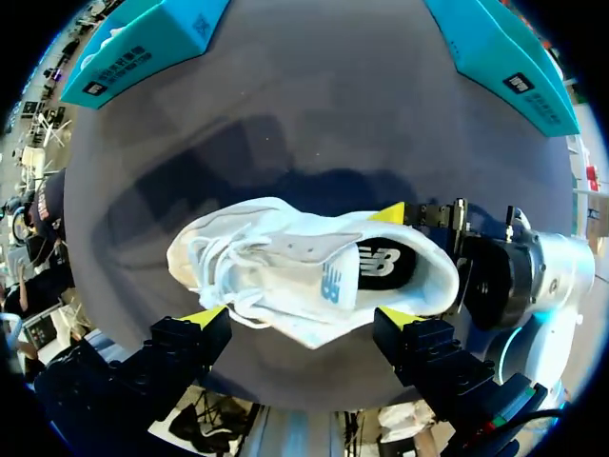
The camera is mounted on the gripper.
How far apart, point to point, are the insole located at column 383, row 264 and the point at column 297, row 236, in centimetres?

I get 10.2 centimetres.

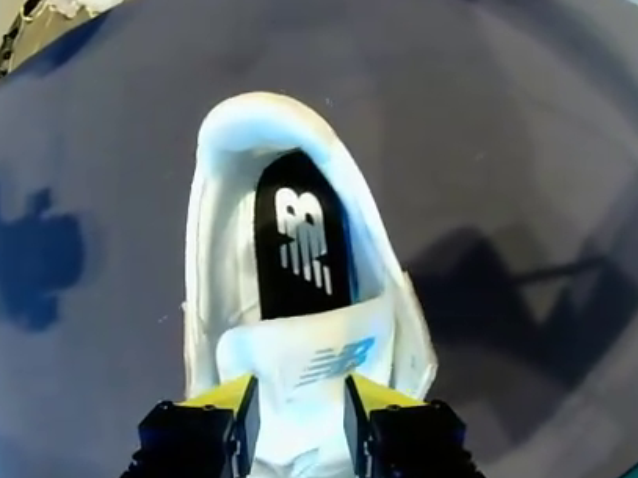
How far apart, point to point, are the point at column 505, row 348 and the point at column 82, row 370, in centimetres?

I get 34.4 centimetres.

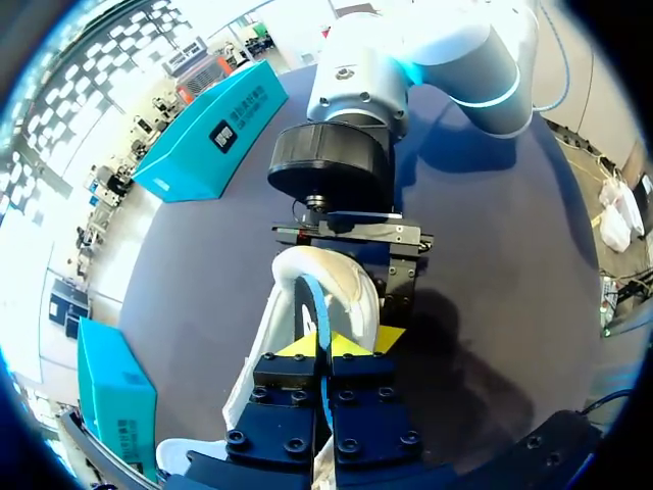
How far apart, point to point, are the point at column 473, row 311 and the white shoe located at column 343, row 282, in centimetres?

I get 14.9 centimetres.

